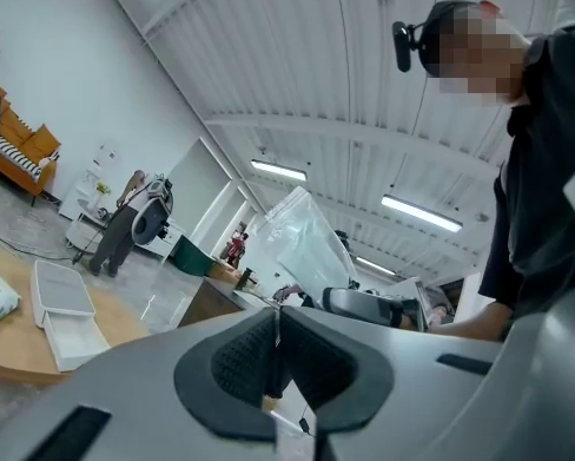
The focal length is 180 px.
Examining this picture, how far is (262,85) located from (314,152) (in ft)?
4.19

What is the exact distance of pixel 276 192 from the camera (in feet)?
14.83

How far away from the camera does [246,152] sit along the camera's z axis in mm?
3680

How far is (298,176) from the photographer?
2.91 m

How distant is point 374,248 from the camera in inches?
184.77

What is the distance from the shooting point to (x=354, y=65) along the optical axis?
4.085ft

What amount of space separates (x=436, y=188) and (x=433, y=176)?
23.2 centimetres

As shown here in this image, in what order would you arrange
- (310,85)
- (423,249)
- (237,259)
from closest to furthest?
(310,85)
(423,249)
(237,259)

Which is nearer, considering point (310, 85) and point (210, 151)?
point (310, 85)

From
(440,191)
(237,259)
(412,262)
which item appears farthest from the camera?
(237,259)

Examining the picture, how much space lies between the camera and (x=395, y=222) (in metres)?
3.23

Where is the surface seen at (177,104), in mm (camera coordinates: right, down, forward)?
(-1983, -2289, 2438)

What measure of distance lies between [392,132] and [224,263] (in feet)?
14.86

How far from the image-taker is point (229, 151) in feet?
12.35

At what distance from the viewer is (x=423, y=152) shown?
1.54 metres

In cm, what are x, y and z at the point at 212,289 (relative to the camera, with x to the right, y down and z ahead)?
(-44.1, 35.5, 97.7)

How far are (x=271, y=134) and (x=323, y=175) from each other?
3.824 feet

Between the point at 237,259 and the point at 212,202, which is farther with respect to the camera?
the point at 237,259

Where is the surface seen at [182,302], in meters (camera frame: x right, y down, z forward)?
(-1.461, 1.025, 2.159)

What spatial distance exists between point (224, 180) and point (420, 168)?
4191mm

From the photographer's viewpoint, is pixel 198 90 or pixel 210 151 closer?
pixel 198 90

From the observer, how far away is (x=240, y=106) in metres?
2.44

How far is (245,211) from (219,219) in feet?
2.69
